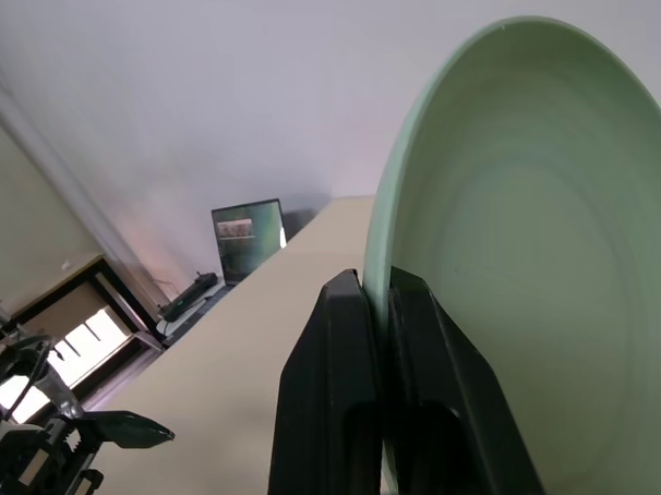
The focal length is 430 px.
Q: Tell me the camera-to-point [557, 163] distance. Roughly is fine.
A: 16 cm
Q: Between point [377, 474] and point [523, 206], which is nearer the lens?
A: point [377, 474]
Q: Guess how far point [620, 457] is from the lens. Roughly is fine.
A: 15 cm
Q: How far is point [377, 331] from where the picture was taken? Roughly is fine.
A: 8 cm
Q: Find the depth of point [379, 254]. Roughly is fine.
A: 8 cm
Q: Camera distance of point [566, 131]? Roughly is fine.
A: 16 cm
